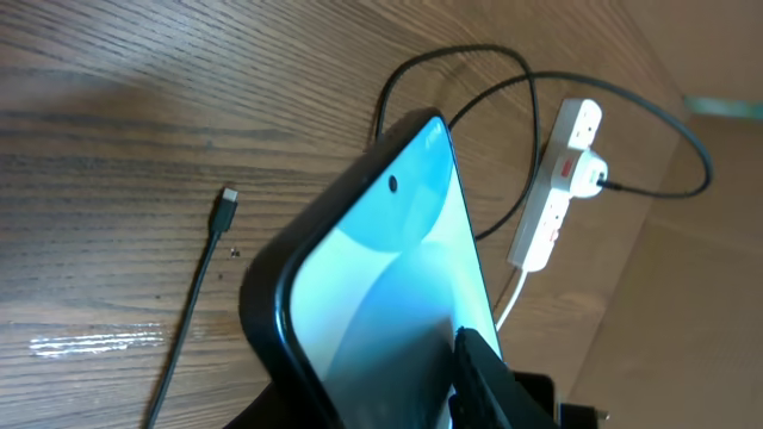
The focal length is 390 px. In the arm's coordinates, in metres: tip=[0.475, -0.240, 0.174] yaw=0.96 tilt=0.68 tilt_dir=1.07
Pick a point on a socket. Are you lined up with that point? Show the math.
Socket: pixel (551, 201)
Going straight down, the gripper lands at: (378, 352)
Error right in the picture ≈ 0.368 m
Error up in the picture ≈ -0.085 m, ignoring height (the point only appears above the landing spot because of the viewpoint)
Picture right, in the arm's axes = (cos(yaw), sin(yaw)) = (cos(0.96), sin(0.96)) = (0.574, 0.819)
Picture up, in the arm's axes = (-sin(yaw), cos(yaw)) = (-0.819, 0.574)
Move = error right · picture right + error up · picture up = 0.368 · (0.574, 0.819) + (-0.085) · (-0.819, 0.574) = (0.281, 0.253) m
Target = tip + move = (0.475, -0.240) + (0.281, 0.253) = (0.756, 0.013) m
Length of the move = √(0.281² + 0.253²) = 0.378 m
Lined up (within 0.02 m)? 0.378 ≥ 0.02, so no
